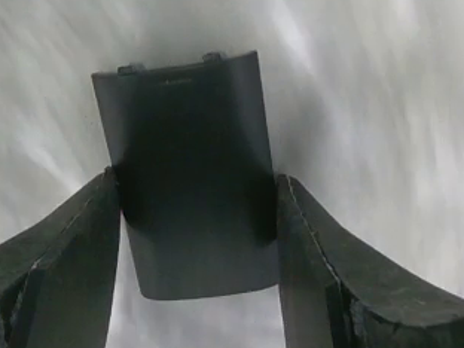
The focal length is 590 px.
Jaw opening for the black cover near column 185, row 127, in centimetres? Approx. 3.6 cm
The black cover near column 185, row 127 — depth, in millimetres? Approx. 128 mm
